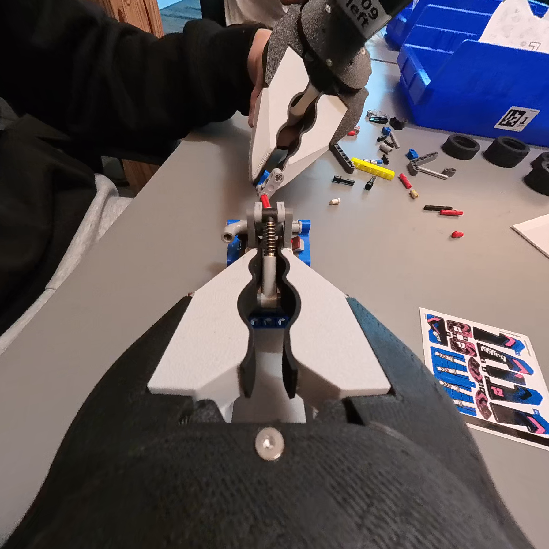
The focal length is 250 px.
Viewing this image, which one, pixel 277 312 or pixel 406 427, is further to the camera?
pixel 277 312

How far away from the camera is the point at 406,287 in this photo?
214mm

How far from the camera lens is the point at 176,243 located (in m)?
0.213

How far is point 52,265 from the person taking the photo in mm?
226

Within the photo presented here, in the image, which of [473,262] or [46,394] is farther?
[473,262]

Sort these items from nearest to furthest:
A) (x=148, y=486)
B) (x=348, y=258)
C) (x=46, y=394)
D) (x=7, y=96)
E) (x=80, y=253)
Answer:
(x=148, y=486) < (x=46, y=394) < (x=348, y=258) < (x=80, y=253) < (x=7, y=96)

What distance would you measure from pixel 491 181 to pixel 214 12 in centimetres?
122.1

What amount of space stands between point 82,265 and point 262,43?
0.243 m

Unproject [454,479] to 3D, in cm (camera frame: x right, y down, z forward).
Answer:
(3.5, 4.0, 4.9)

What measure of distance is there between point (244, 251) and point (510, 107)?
0.457 m

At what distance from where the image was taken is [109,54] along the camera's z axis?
0.870 ft

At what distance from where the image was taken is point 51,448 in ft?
0.423

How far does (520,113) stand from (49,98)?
2.027ft

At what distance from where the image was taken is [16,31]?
0.227 m

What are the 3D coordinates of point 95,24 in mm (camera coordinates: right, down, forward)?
(-193, -270, 259)

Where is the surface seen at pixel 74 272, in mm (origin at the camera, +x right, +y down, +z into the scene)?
(-154, -1, 186)

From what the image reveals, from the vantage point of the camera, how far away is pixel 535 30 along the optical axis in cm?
41.0

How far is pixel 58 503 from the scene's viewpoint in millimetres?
44

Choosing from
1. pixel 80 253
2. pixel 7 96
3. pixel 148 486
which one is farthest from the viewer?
pixel 7 96

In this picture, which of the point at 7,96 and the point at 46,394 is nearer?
the point at 46,394

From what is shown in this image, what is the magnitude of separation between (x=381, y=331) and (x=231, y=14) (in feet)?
4.500

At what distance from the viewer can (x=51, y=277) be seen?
22.3 centimetres

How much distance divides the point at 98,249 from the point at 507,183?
471mm
